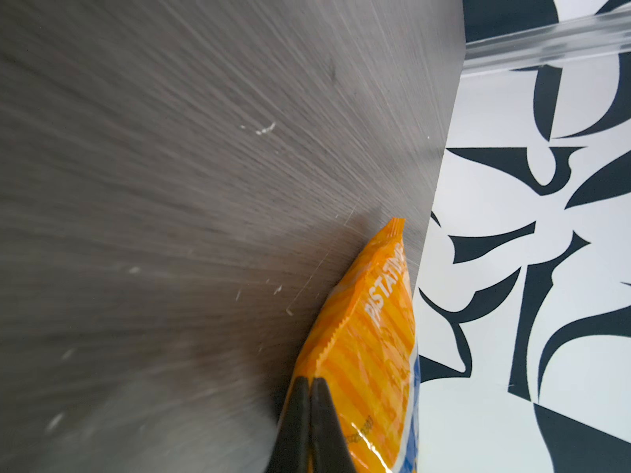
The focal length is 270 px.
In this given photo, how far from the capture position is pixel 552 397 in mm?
352

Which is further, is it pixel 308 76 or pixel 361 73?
pixel 361 73

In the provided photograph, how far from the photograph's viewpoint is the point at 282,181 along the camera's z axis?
0.391 ft

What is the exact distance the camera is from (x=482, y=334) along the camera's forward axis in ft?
1.349

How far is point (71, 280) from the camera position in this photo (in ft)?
0.220

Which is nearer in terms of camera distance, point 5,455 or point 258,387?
point 5,455

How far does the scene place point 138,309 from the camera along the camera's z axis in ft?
0.264

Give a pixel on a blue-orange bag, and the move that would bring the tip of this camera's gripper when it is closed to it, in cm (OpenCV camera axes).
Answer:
(375, 327), offset (3.0, -0.7, 4.3)

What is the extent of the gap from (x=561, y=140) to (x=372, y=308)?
1.510 ft

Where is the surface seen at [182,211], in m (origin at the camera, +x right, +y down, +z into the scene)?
(-0.043, -0.007, 0.086)

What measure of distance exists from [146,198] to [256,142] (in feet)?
0.147

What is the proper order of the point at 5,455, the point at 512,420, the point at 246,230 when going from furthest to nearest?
the point at 512,420
the point at 246,230
the point at 5,455

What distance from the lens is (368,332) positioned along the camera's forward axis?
133 mm

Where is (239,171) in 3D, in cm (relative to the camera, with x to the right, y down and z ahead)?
(-2.9, -2.3, 10.1)

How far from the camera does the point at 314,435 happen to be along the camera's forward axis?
6.7 centimetres

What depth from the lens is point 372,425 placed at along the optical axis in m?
0.117

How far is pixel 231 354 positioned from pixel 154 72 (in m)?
0.097
